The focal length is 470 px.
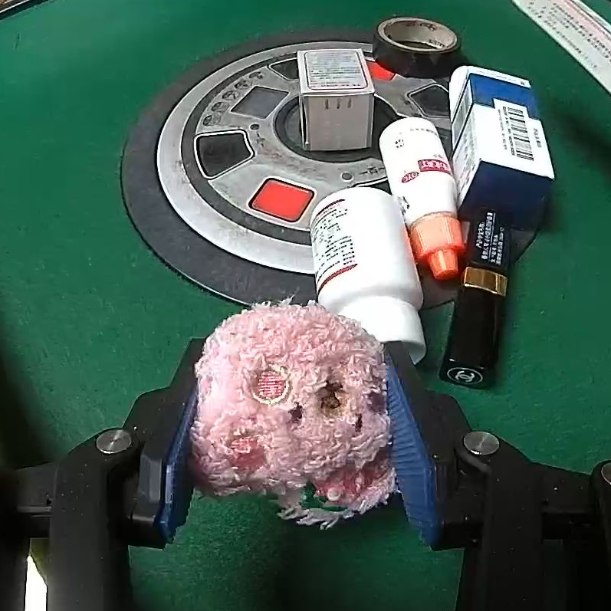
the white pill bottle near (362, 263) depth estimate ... 14.7 centimetres
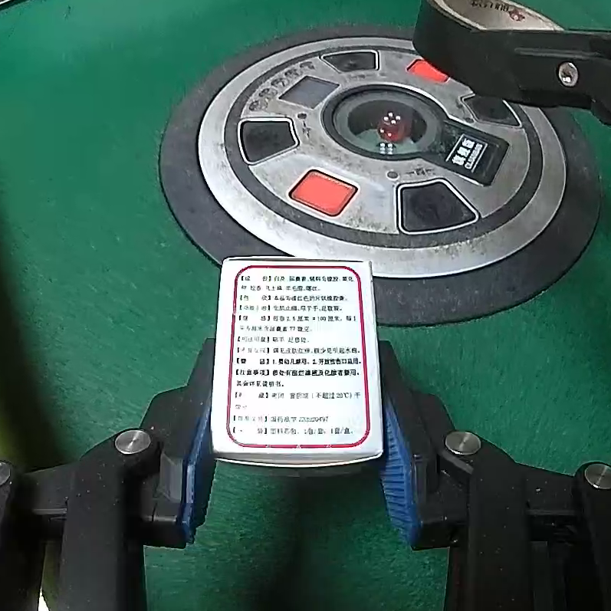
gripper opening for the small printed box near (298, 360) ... 3.4 centimetres
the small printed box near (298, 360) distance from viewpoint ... 9.3 centimetres
